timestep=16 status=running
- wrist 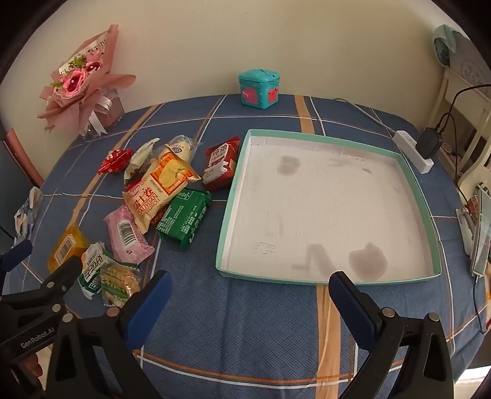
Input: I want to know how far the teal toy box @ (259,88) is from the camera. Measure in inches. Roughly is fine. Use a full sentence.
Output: The z-distance from the camera to the teal toy box @ (259,88) is 14 inches.
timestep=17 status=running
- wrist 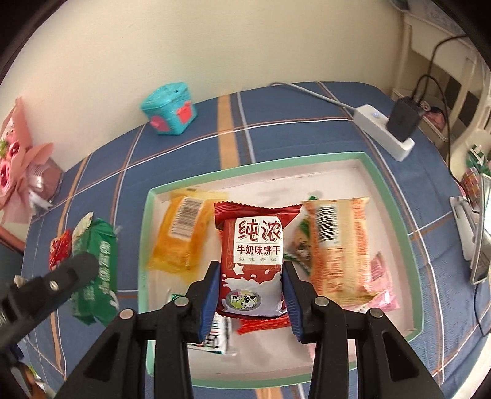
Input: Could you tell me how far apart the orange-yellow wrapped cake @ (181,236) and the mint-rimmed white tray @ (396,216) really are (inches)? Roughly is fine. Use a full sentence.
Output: A straight line from the orange-yellow wrapped cake @ (181,236) to the mint-rimmed white tray @ (396,216) would be 9 inches long.
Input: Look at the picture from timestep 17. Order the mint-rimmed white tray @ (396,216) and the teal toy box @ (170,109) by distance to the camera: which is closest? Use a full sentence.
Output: Of the two, the mint-rimmed white tray @ (396,216) and the teal toy box @ (170,109), the one nearest the camera is the mint-rimmed white tray.
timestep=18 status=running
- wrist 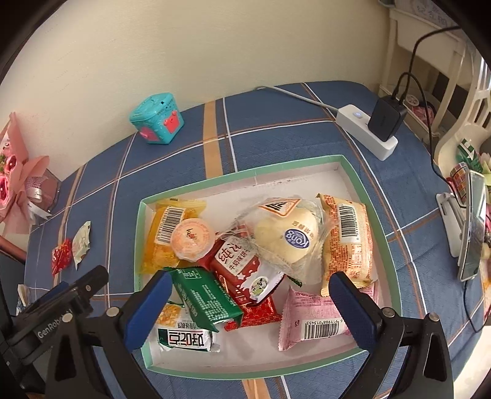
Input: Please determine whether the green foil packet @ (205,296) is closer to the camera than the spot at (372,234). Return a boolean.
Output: True
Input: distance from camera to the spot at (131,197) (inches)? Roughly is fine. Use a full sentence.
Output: The distance between the lens and the spot at (131,197) is 11 inches.
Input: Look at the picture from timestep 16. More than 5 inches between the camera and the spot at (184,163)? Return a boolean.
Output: True
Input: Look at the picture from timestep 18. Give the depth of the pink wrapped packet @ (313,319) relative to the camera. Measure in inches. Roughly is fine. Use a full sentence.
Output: The distance between the camera and the pink wrapped packet @ (313,319) comes out to 6 inches.
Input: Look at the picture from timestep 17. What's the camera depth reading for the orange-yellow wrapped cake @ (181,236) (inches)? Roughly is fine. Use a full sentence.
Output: The camera depth at the orange-yellow wrapped cake @ (181,236) is 7 inches.
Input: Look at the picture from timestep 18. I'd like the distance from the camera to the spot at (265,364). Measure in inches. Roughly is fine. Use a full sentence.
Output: The distance between the camera and the spot at (265,364) comes out to 6 inches.
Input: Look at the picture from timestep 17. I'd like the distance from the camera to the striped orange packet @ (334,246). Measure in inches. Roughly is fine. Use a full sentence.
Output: The distance between the camera and the striped orange packet @ (334,246) comes out to 5 inches.
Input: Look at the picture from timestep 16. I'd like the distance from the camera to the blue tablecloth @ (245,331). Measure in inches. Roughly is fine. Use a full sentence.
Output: The distance from the camera to the blue tablecloth @ (245,331) is 6 inches.
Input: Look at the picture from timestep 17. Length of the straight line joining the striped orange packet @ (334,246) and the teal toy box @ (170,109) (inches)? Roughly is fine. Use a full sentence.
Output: The 3D distance between the striped orange packet @ (334,246) and the teal toy box @ (170,109) comes to 13 inches.
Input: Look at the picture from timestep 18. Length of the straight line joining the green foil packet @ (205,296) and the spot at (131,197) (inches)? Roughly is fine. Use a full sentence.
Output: The distance separating the green foil packet @ (205,296) and the spot at (131,197) is roughly 9 inches.
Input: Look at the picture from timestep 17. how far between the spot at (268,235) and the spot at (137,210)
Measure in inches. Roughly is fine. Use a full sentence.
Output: The actual distance between the spot at (268,235) and the spot at (137,210) is close to 9 inches.
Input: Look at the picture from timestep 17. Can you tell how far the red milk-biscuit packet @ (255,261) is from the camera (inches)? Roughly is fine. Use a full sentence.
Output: The camera sees the red milk-biscuit packet @ (255,261) at a depth of 5 inches.
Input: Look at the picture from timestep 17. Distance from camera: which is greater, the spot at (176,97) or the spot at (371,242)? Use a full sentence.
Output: Of the spot at (176,97) and the spot at (371,242), the camera is farther from the spot at (176,97).
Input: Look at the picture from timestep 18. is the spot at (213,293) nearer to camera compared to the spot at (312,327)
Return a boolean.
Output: False
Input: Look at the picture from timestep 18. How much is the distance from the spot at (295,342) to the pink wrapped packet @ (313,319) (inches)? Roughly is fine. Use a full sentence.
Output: Going straight from the spot at (295,342) to the pink wrapped packet @ (313,319) covers 1 inch.
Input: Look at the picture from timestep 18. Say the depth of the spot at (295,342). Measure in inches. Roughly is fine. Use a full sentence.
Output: The spot at (295,342) lies at roughly 6 inches from the camera.
